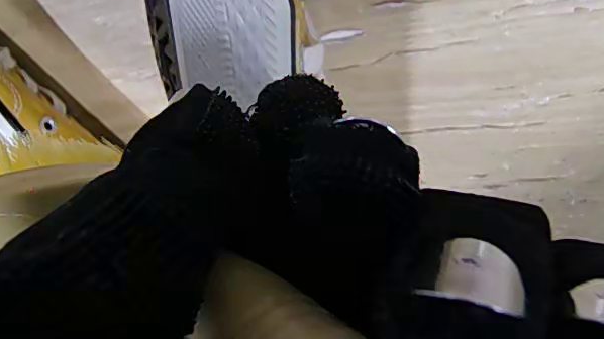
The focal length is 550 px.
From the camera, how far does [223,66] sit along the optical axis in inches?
5.49

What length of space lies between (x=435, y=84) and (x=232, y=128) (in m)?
0.147

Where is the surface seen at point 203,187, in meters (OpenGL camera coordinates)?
(-0.014, -0.002, -0.079)

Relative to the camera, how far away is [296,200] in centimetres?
8.6

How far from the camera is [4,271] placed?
0.210 ft

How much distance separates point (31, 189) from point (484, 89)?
0.166 m

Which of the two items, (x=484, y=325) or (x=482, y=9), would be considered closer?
(x=484, y=325)

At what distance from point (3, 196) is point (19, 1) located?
157 millimetres

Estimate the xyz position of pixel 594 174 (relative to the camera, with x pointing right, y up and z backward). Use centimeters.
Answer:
(12.6, -0.2, -23.7)

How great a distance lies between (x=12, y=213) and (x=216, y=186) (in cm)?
6.6

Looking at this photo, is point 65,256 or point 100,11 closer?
point 65,256

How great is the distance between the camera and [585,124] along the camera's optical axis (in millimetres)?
218

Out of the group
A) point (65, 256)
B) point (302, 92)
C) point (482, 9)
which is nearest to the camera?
point (65, 256)

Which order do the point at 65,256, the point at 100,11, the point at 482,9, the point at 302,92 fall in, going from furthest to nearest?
the point at 100,11, the point at 482,9, the point at 302,92, the point at 65,256

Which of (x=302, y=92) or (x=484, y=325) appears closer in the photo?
(x=484, y=325)

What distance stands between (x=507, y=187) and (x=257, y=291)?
206 millimetres

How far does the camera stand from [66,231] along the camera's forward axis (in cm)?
6.8

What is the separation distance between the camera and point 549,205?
0.261 meters

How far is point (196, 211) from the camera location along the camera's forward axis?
0.077 m

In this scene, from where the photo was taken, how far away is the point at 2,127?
0.243 meters

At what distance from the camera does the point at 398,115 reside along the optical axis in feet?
0.789

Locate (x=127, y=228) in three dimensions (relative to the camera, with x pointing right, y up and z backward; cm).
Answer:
(-2.2, -0.7, -7.0)

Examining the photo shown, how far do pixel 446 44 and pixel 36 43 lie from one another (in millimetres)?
192
